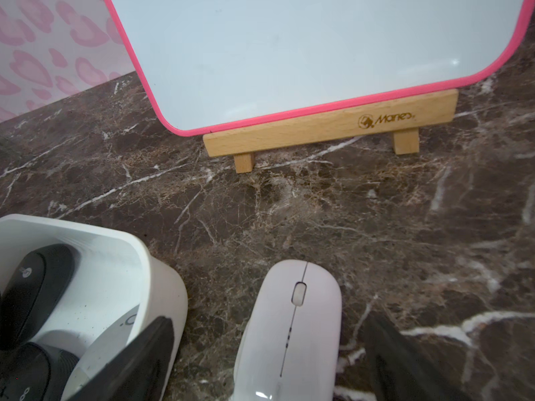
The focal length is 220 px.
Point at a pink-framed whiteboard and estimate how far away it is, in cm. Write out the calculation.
Position in the image: (237, 63)
Edge pixels: (135, 68), (499, 68)
Size in the image = 499 - 135 = 364 px
Real size ≈ 27.7 cm
Depth = focal length × real size / size in the image = 220 × 27.7 / 364 = 16.7 cm
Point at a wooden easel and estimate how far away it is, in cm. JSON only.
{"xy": [398, 116], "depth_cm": 16.1}
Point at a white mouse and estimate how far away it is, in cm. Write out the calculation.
Position in the image: (288, 350)
Edge pixels: (245, 328), (339, 338)
Size in the image = √((339 - 245)² + (338 - 328)²) = 95 px
Real size ≈ 6.0 cm
Depth = focal length × real size / size in the image = 220 × 6.0 / 95 = 13.9 cm
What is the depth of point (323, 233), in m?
0.19
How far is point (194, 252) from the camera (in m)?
0.22
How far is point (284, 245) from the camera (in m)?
0.20
